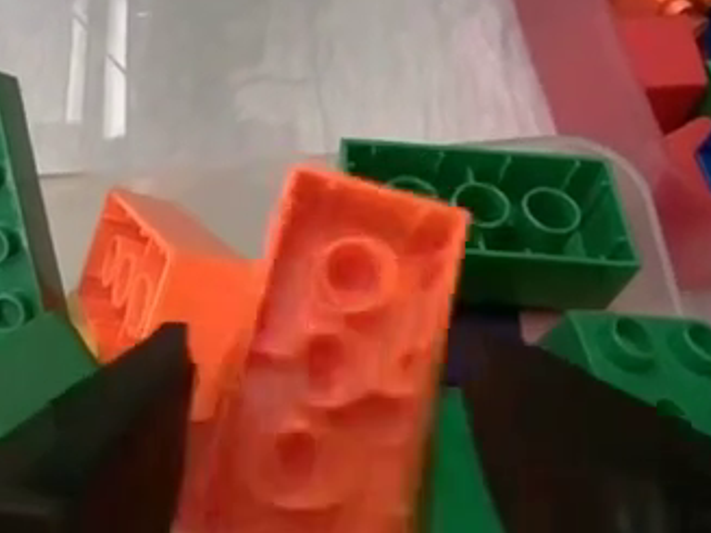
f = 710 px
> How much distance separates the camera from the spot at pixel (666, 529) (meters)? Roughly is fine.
I'd estimate 0.07 meters.
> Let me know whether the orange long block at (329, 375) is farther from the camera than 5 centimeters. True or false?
true
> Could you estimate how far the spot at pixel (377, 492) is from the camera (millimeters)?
Around 105 millimeters.
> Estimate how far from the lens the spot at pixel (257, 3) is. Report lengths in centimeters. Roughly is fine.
I'd estimate 29 centimeters.
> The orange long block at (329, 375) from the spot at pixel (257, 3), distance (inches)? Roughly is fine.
My estimate is 9 inches.
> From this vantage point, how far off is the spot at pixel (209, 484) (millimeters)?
99 millimeters or so.
